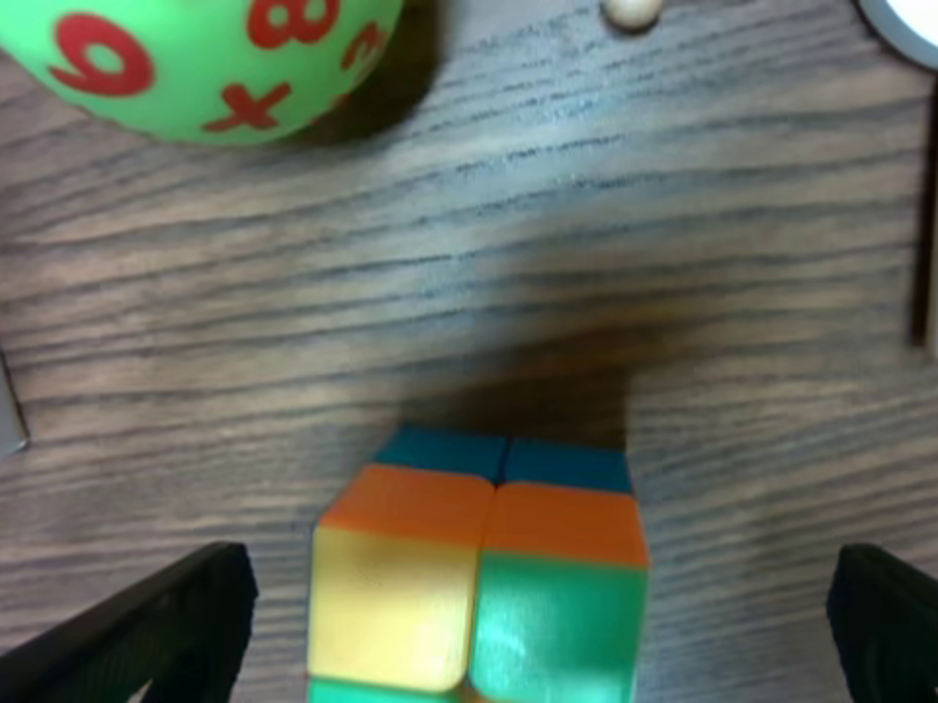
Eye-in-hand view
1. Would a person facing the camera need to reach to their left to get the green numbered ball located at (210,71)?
No.
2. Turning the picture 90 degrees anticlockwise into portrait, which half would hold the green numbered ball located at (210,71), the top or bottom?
Bottom.
